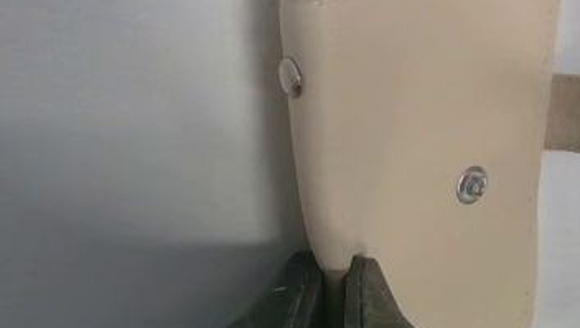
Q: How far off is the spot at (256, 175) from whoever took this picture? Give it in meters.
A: 0.134 m
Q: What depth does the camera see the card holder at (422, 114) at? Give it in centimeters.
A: 13.9 cm
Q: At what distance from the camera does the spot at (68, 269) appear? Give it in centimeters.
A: 11.7 cm
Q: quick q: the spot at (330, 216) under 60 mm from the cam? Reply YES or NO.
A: NO
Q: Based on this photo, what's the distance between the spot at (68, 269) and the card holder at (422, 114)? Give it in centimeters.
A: 7.0 cm
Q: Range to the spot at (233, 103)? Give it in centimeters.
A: 12.5 cm
